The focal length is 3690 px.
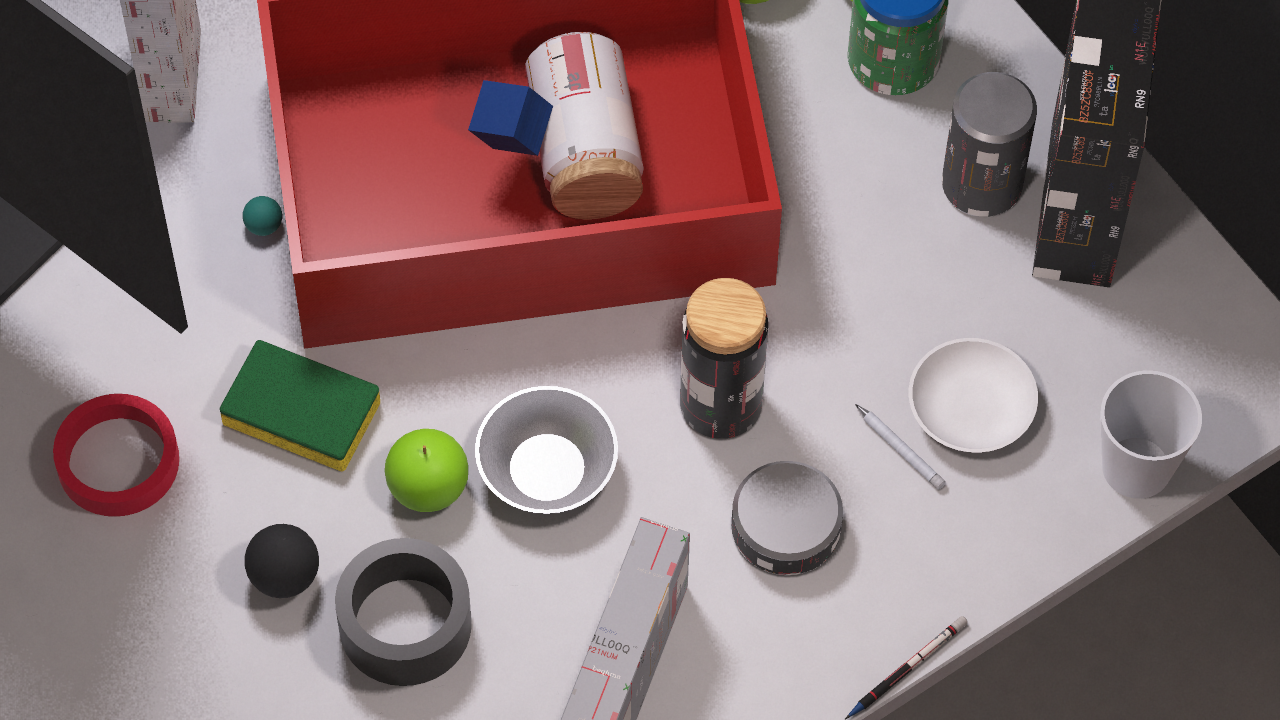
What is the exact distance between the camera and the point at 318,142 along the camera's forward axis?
118.86 inches

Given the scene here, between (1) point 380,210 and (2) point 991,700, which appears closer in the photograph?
(1) point 380,210

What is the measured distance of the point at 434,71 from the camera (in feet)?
10.014

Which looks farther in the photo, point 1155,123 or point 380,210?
point 1155,123

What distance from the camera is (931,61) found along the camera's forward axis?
118.83 inches

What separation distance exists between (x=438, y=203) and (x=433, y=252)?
0.163 m

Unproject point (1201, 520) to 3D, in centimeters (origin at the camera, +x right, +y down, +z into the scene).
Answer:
(54.5, 15.6, 358.4)

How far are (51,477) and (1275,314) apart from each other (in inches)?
38.48

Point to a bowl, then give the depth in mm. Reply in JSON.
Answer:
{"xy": [546, 450], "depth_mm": 2885}

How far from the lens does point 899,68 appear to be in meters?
3.005

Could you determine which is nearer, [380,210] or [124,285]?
[124,285]

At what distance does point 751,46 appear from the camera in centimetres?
307.0

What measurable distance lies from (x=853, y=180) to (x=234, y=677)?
65.2cm

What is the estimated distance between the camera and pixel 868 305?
2954mm

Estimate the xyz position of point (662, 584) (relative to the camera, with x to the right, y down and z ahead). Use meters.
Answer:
(0.017, 0.166, 2.729)

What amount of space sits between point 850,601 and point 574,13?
0.553 metres

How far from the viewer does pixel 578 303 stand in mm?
2937

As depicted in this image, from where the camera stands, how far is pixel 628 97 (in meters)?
2.977
